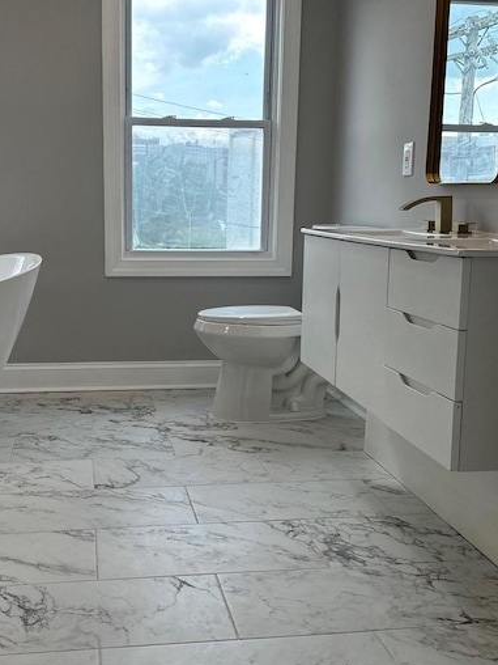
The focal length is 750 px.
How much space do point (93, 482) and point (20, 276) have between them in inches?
32.3

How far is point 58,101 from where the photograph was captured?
11.7 feet

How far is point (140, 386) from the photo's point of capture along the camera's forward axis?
389 centimetres

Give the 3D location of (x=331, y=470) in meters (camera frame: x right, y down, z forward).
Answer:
(0.30, 0.51, 2.85)

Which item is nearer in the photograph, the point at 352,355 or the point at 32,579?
the point at 32,579

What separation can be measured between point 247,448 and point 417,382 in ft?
3.89

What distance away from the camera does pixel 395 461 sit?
2.81 m

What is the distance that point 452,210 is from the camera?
107 inches

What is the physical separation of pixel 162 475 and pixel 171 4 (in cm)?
239

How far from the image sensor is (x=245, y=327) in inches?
126

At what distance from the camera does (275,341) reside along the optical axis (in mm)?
3223

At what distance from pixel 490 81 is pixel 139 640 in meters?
1.97

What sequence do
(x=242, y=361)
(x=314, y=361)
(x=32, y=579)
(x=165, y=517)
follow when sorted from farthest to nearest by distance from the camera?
(x=242, y=361), (x=314, y=361), (x=165, y=517), (x=32, y=579)

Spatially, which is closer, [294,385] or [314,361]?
[314,361]

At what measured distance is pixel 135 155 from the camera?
377 cm

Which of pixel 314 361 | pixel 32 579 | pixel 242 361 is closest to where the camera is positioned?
pixel 32 579

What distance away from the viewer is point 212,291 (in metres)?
3.93

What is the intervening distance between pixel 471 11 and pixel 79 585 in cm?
220

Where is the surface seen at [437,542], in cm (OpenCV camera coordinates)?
(56, 62, 231)

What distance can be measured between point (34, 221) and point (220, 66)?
1244mm

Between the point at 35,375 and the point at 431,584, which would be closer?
the point at 431,584

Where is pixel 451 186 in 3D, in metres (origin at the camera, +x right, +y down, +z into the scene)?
(0.73, -0.53, 2.75)

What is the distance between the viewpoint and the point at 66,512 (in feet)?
7.76
